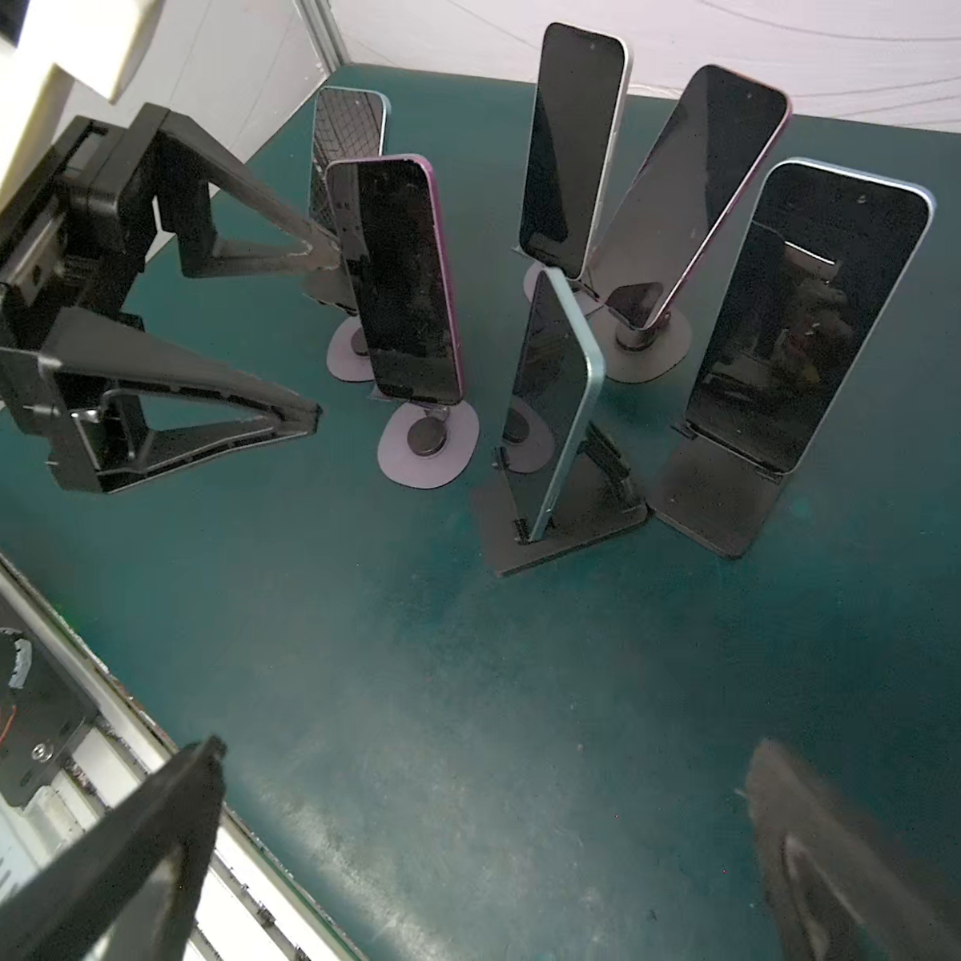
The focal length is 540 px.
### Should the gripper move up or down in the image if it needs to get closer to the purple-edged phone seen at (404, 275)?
up

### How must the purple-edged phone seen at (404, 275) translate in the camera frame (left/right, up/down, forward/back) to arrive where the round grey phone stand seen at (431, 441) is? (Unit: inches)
right 0.2 / down 3.6 / forward 4.1

